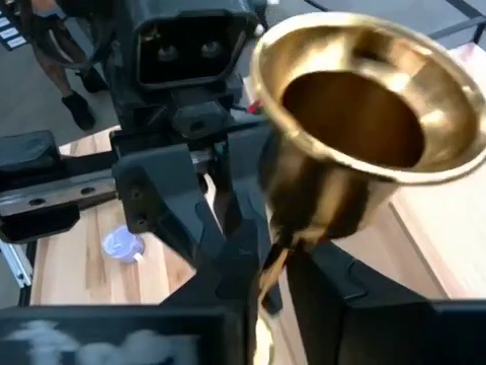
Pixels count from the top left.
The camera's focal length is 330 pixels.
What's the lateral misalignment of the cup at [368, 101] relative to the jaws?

Right: 24 mm

